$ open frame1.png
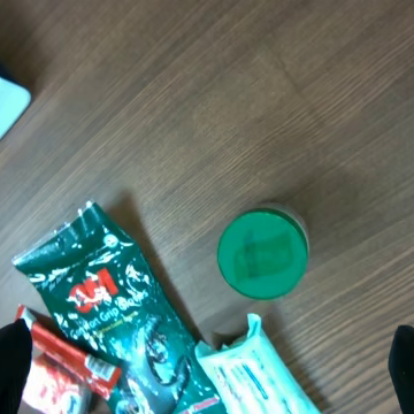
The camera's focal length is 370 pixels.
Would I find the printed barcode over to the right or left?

Left.

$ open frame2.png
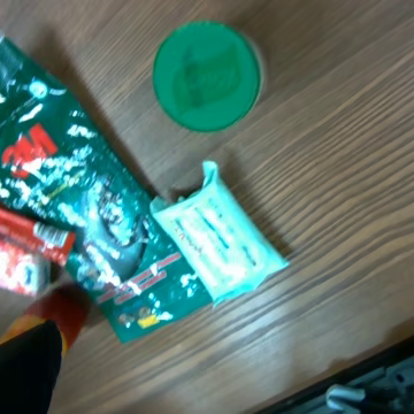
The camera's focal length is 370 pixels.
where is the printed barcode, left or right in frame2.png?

Left.

